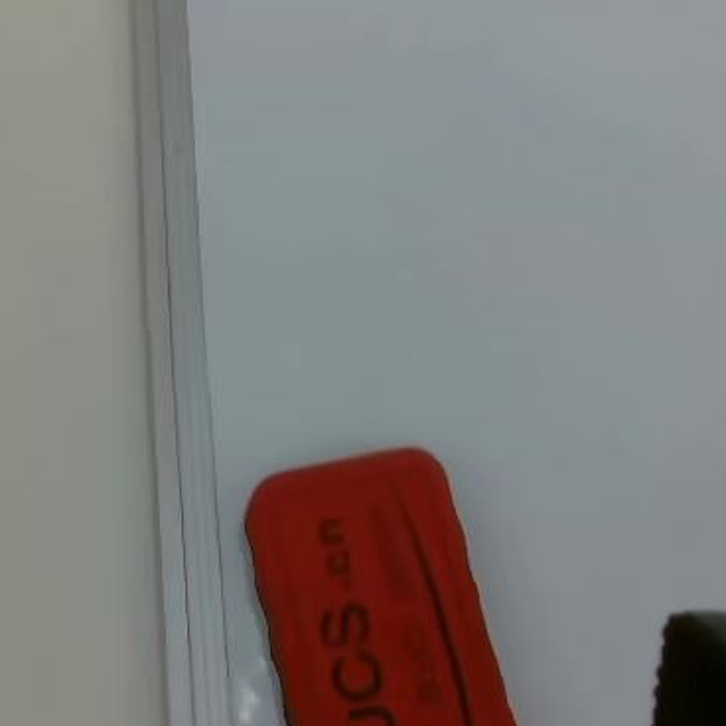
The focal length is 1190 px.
To reach the eraser at (381, 648), the hand has to go right.
Along the tool axis, the eraser at (381, 648) sits beyond the tool tip by 15 cm.
